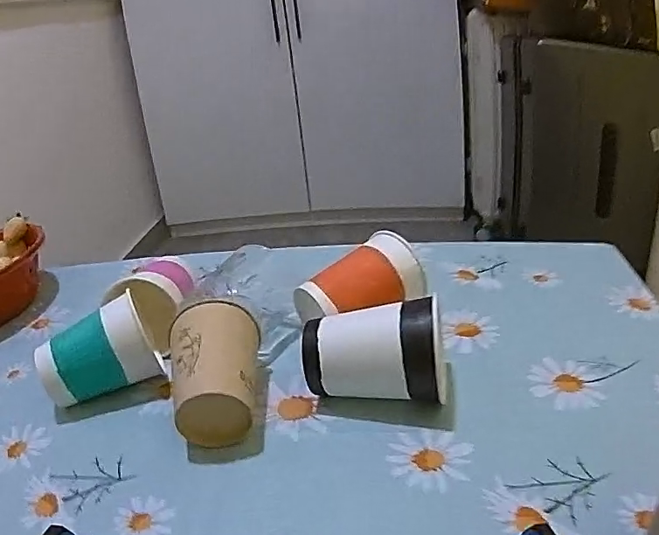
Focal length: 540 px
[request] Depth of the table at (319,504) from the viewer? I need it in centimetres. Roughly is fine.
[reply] approx. 29 cm
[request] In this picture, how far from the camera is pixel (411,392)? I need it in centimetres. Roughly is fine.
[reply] approx. 34 cm
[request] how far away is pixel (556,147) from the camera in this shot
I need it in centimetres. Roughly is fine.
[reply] approx. 112 cm
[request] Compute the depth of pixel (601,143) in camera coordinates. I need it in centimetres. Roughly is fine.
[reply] approx. 109 cm
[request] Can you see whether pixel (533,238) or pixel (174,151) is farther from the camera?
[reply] pixel (174,151)
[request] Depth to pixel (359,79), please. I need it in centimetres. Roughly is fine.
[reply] approx. 158 cm
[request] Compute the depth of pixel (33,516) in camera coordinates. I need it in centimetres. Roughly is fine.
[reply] approx. 29 cm
